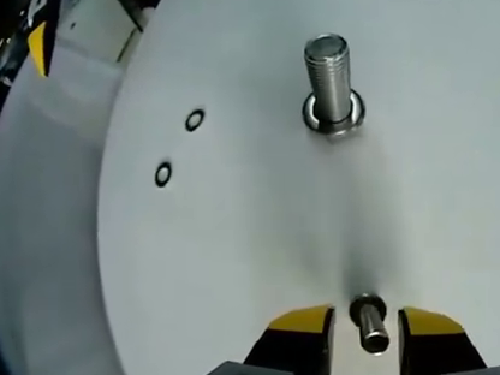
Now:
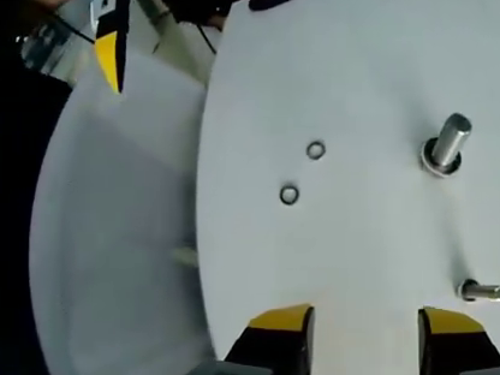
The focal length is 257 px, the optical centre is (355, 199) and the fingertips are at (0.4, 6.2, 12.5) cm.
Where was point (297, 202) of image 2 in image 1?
[170, 182]
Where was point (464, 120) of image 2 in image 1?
[335, 43]
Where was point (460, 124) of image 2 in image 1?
[326, 48]
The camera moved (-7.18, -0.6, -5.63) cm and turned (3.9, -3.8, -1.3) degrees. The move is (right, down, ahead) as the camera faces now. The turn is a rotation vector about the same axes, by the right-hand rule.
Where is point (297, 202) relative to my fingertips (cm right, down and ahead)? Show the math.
Same point in image 1: (170, 182)
Lens distortion: too large to triangulate
Depth ≈ 21.2 cm
Right of the camera = (x - centre x) · depth / focal length = (297 - 355) · 21.2 / 257 = -4.8 cm
Down from the camera = (y - centre y) · depth / focal length = (202 - 199) · 21.2 / 257 = 0.2 cm
Offset = (right, down, depth) - fingertips = (-4.8, 0.2, 21.2) - (0.4, 6.2, 12.5) = (-5.2, -6.0, 8.7) cm
Between the fingers? no
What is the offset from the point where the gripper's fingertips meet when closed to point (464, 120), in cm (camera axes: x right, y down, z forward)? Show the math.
Same point in image 1: (335, 43)
Lens distortion: too large to triangulate
Depth ≈ 15.4 cm
Right of the camera ≈ 7.3 cm
Down from the camera ≈ -5.2 cm
Offset = (right, down, depth) - fingertips = (7.3, -5.2, 15.4) - (0.4, 6.2, 12.5) = (6.9, -11.4, 2.9) cm
Between the fingers? no
